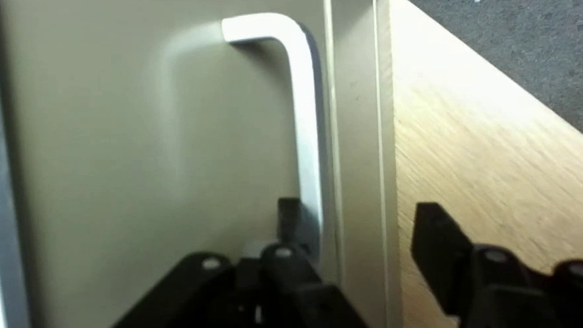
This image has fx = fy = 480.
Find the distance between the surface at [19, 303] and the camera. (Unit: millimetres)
100mm.
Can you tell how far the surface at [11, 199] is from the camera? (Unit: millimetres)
Roughly 99mm from the viewpoint.
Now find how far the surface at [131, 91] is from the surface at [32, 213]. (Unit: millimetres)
Somewhere around 43mm.
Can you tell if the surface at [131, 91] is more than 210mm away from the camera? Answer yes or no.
no
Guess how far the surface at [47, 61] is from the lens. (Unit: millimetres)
Roughly 110mm.
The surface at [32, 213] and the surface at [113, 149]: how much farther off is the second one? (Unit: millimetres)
21mm behind.
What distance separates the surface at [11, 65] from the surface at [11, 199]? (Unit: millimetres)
Around 29mm, point to point.
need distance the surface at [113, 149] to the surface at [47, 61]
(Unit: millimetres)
It comes to 27mm.
